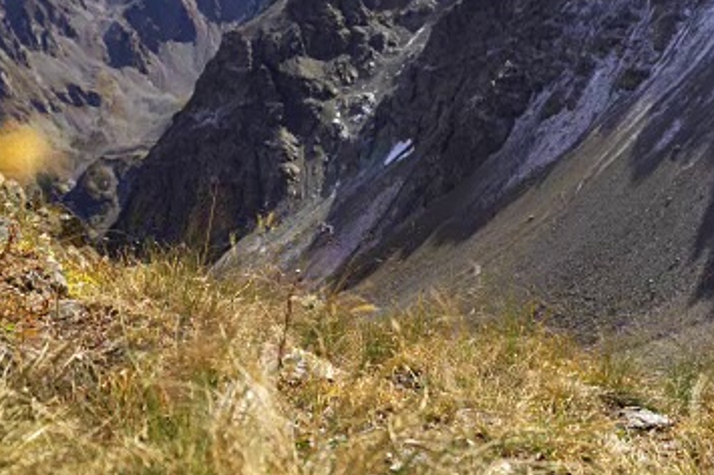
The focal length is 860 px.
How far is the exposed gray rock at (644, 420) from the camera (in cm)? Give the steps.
Edges: (617, 415), (671, 425)
Real size ≈ 36.5 cm
Size in pixels = sqrt((671 - 617)^2 + (425 - 415)^2) = 55 px
Distance from the camera = focal length * real size / size in pixels = 860 * 36.5 / 55 = 570.7 cm
